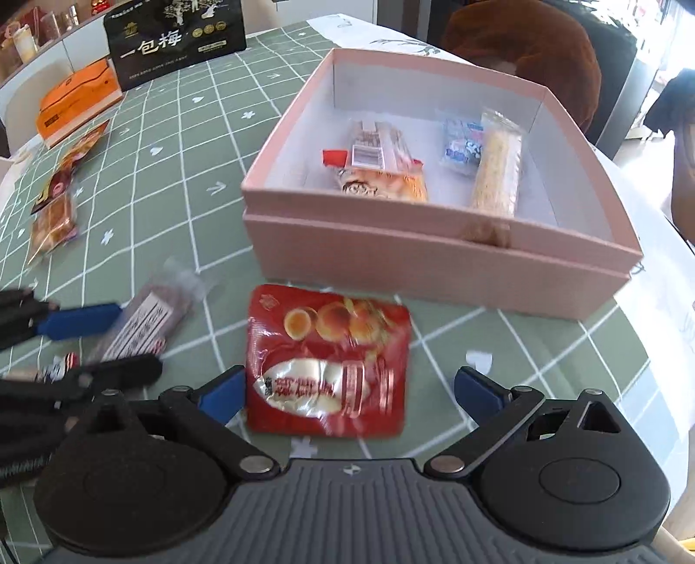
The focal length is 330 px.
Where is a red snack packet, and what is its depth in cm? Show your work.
Location: (326, 359)
Endpoints: (247, 357), (406, 368)
Apparent size = √((406 − 247)² + (368 − 357)²) = 159 px
Real size ≈ 6.5 cm
Depth = focal length × real size ÷ apparent size = 330 × 6.5 ÷ 159 = 13.5 cm
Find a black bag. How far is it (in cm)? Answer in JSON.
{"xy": [170, 42], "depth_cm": 34.6}
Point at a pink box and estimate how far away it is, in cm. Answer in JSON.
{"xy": [573, 251], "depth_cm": 12.2}
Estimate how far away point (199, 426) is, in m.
0.067
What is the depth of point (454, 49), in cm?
76.2
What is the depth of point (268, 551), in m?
0.035
